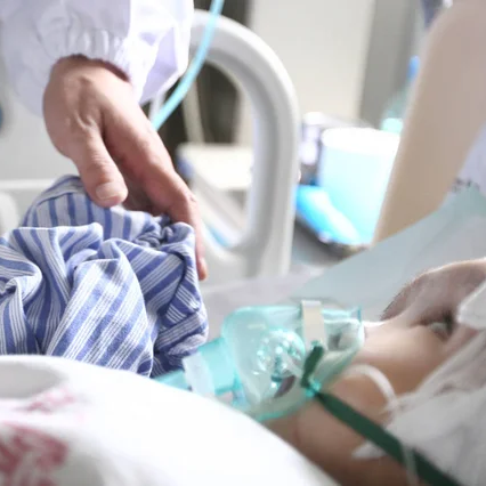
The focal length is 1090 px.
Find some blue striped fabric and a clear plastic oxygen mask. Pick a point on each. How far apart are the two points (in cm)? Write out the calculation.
Blue striped fabric: pixel (82, 288), depth: about 77.7 cm
Clear plastic oxygen mask: pixel (270, 356), depth: about 73.8 cm
Difference in the image plane: about 14.0 cm
Depth difference = 77.7 - 73.8 = 3.9 cm
Total distance = sqrt(difference in the image plane^2 + depth difference^2) = sqrt(14.0^2 + 3.9^2) = 14.5 cm
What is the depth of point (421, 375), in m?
0.701
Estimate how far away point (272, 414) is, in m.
0.722
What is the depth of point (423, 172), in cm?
109.8
